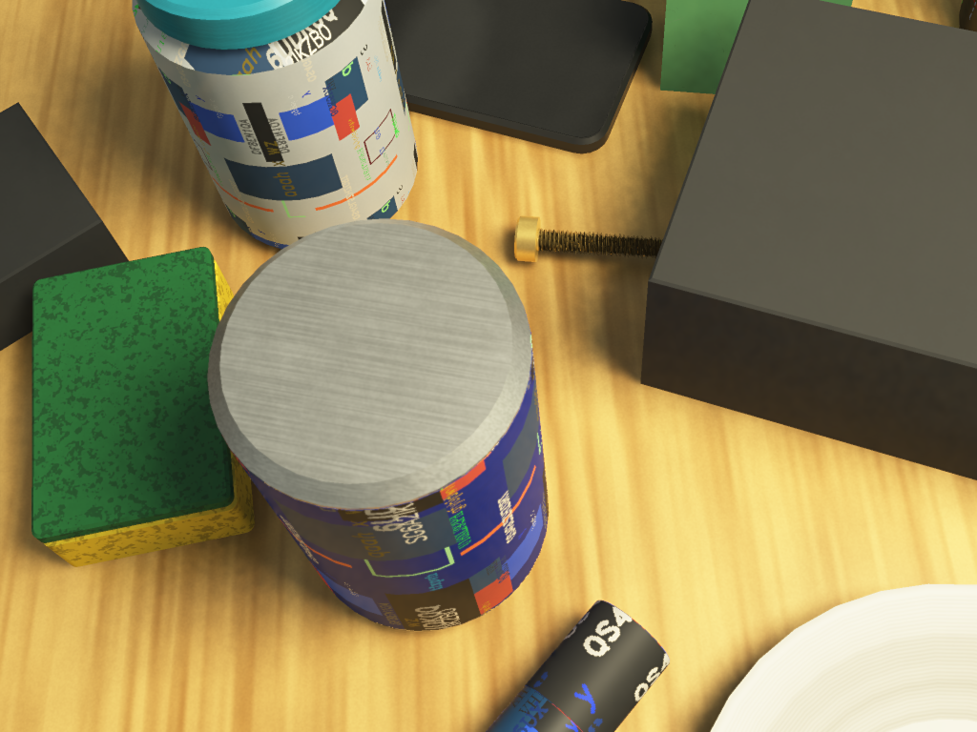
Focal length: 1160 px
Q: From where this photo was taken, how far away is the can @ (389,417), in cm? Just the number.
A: 25.0
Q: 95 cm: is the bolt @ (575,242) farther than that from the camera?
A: No.
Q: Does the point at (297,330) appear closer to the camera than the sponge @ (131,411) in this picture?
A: Yes.
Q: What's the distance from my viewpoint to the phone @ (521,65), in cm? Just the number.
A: 42.5
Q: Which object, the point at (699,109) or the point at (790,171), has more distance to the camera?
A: point at (699,109)
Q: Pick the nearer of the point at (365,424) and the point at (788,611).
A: point at (365,424)
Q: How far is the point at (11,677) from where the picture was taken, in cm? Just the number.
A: 34.4
